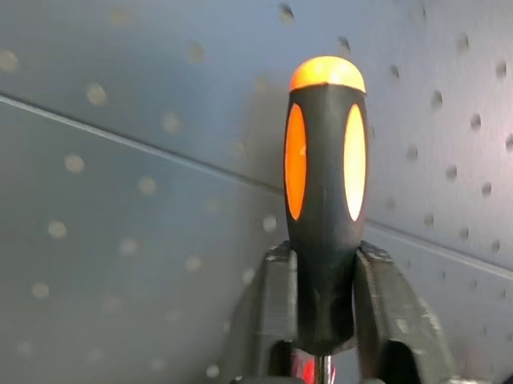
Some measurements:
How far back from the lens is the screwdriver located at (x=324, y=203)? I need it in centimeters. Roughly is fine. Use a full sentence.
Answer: From the lens, the screwdriver located at (x=324, y=203) is about 11 centimeters away.
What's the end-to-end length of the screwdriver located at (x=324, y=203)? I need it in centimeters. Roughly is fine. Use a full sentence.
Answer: The overall length of the screwdriver located at (x=324, y=203) works out to 9 centimeters.
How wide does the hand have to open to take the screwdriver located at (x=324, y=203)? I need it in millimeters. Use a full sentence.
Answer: The screwdriver located at (x=324, y=203) measures 23 millimeters across.
